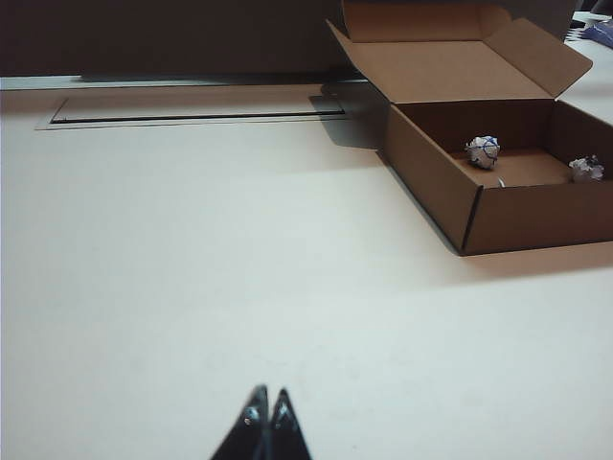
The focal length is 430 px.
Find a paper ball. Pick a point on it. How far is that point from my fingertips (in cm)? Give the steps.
Where the fingertips would meet: pixel (272, 405), depth ≈ 9.5 cm
Paper ball: pixel (482, 149), depth ≈ 47.1 cm
Forward = object depth − fingertip depth = 47.1 − 9.5 = 37.6 cm
Right of the fingertips ≈ 19.0 cm
Down from the fingertips ≈ -12.7 cm
Total distance = √(forward² + right² + down²) = √(37.6² + 19.0² + (-12.7)²) = 44.0 cm
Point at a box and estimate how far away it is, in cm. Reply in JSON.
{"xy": [463, 72], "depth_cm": 54.5}
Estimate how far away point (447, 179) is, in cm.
35.7
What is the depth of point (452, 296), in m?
0.313
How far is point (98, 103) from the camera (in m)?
0.604
